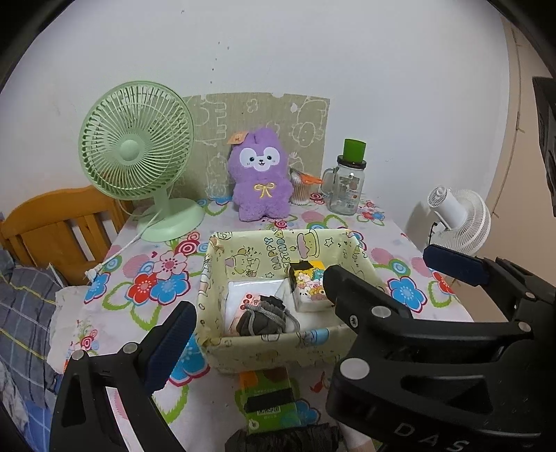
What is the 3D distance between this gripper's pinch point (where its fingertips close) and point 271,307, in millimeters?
113

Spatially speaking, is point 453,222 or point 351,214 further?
point 453,222

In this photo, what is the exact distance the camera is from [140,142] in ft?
0.811

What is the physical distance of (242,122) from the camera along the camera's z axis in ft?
1.522

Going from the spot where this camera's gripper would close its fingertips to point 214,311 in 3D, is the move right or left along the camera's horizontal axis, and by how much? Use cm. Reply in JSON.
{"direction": "left", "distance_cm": 6.9}

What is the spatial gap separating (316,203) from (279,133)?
21.1 cm

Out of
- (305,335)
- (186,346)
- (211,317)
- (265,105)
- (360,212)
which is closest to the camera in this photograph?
(305,335)

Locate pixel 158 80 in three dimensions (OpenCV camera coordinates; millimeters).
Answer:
(-292, -389, 337)

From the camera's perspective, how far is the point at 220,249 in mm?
271

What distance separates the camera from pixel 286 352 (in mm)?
171

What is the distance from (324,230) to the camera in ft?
0.947

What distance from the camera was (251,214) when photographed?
462mm

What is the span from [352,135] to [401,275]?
1.351 feet

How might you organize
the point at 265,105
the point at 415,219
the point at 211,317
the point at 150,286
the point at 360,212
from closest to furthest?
the point at 211,317
the point at 150,286
the point at 265,105
the point at 360,212
the point at 415,219

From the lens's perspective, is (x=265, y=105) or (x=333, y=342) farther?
(x=265, y=105)

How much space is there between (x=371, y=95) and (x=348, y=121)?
0.380ft

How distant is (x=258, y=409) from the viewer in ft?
0.543

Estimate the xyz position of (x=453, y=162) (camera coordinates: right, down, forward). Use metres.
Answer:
(0.736, -0.345, 0.636)

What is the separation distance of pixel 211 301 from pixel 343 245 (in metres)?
0.197

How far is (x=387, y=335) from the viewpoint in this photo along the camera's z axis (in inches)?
2.19

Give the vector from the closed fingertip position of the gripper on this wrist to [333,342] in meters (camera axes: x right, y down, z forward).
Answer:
(0.049, 0.057, 0.047)

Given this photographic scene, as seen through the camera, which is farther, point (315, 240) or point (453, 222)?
point (453, 222)

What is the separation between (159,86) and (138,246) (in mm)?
319

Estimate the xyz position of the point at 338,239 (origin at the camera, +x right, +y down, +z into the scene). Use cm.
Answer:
(8.3, -0.6, 29.8)

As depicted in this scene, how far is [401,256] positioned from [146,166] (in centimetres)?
51.2

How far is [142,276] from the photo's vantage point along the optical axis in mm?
324

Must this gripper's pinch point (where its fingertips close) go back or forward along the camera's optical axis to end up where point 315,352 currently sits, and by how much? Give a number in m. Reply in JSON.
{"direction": "forward", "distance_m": 0.053}
